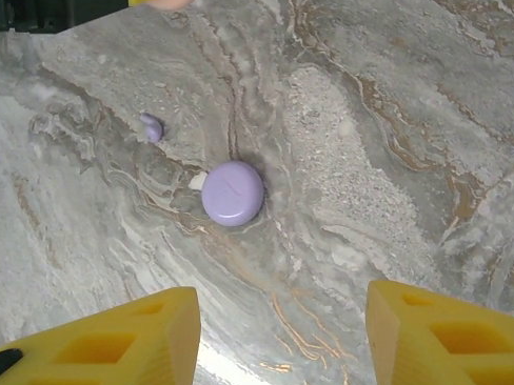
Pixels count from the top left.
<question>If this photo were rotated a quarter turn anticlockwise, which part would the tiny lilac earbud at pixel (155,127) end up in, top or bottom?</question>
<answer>Bottom.</answer>
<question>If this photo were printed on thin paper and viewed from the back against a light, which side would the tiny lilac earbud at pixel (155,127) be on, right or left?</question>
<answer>Right.</answer>
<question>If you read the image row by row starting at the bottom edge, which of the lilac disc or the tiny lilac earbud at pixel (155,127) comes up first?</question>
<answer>The lilac disc.</answer>
